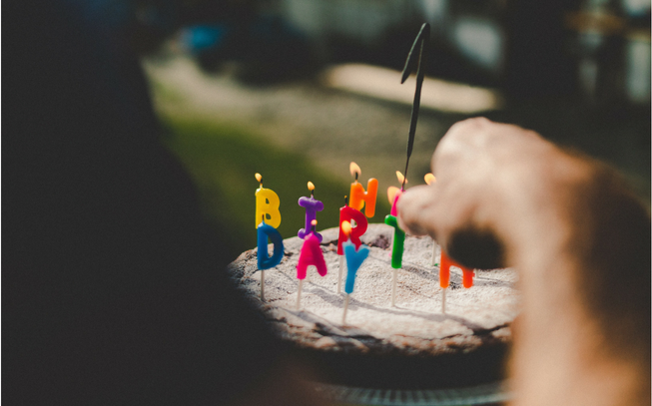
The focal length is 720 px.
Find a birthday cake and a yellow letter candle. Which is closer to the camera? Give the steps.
Birthday cake: pixel (382, 324), depth ≈ 51.4 cm
Yellow letter candle: pixel (267, 205), depth ≈ 59.0 cm
Compare the depths: 51.4 < 59.0
Closer: birthday cake
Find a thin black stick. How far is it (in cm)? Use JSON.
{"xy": [420, 73], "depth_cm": 50.7}
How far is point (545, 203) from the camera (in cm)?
36.8
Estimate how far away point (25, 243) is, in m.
0.500
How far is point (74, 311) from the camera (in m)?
0.515
